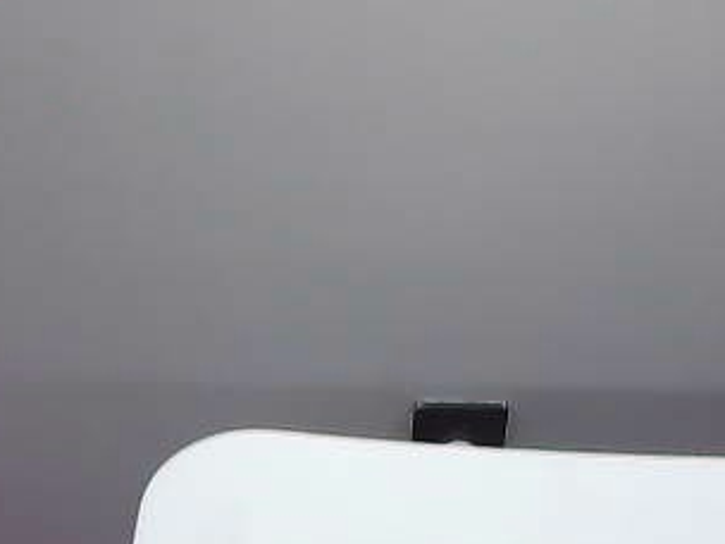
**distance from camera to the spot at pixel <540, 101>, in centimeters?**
82.4 cm.

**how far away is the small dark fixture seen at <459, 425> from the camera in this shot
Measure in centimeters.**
100.2 cm from the camera.

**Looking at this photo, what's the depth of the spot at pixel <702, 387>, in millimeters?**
The depth is 993 mm.

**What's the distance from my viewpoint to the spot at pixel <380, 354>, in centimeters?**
That's 96.2 cm.

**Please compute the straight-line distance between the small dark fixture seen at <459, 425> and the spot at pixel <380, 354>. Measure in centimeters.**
Somewhere around 10.7 cm.

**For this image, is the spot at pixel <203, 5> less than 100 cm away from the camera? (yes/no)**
Yes.

